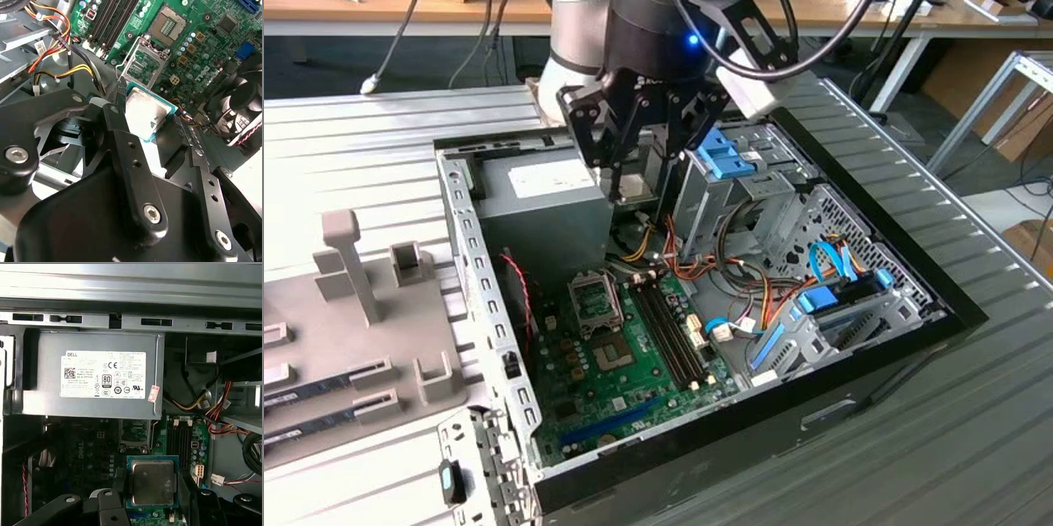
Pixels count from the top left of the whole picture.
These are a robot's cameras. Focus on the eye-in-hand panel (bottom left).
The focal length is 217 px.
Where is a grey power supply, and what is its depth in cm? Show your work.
Position in the image: (98, 380)
Edges: (37, 371), (162, 376)
Span in pixels = √((162 − 37)² + (376 − 371)²) = 125 px
Actual span ≈ 11.5 cm
Depth = focal length × actual span ÷ span in pixels = 217 × 11.5 ÷ 125 = 20.0 cm
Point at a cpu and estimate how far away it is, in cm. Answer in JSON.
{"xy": [153, 483], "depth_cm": 15.3}
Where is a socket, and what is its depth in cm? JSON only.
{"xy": [135, 431], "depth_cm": 34.2}
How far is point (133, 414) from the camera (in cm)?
20.0
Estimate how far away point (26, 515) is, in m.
0.192
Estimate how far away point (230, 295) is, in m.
0.350
